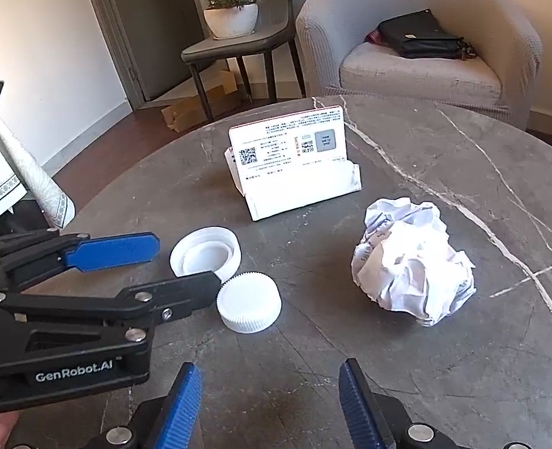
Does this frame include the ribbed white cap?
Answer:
yes
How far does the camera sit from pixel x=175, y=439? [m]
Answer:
0.077 m
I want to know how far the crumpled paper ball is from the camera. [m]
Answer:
0.134 m
